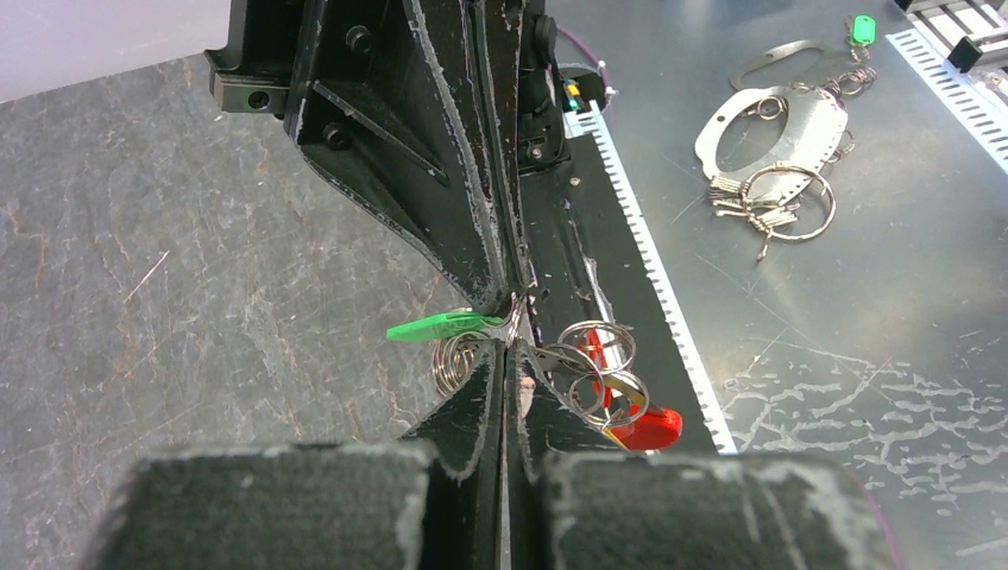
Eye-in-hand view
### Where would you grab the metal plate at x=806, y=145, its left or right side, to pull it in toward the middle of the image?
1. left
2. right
1

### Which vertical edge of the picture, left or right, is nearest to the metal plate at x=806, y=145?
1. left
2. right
2

